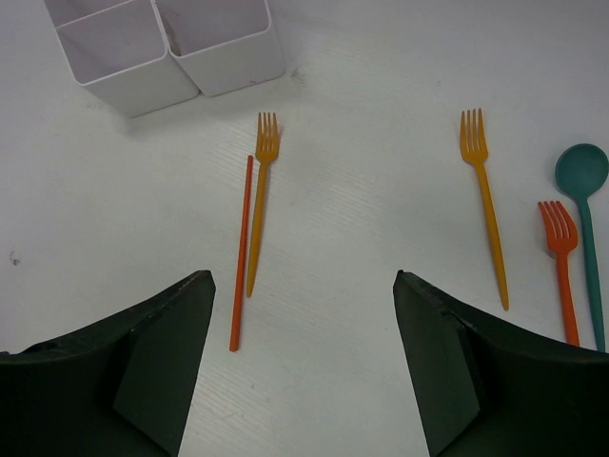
[request] Someone behind the camera is looking at the orange fork at (x=260, y=205). Which way should they turn their head to see the teal spoon at (x=582, y=171), left or right?
A. right B. left
[reply] A
[request] Which direction, right or left, would the red-orange fork at (x=561, y=268) need to go to end up on the other side of the orange fork at (x=260, y=205) as seen by the camera?
A. right B. left
[reply] B
[request] Suppose a robot must pull the teal spoon at (x=582, y=171), not push it, so it lines up with the image centre. Which side of the teal spoon at (x=582, y=171) should the gripper hold, left or right?
A. left B. right
[reply] A
[request] Counting the thin red-orange stick at (x=241, y=257) and the red-orange fork at (x=561, y=268), how many lie further right in the image than the red-orange fork at (x=561, y=268): none or one?
A. none B. one
[reply] A
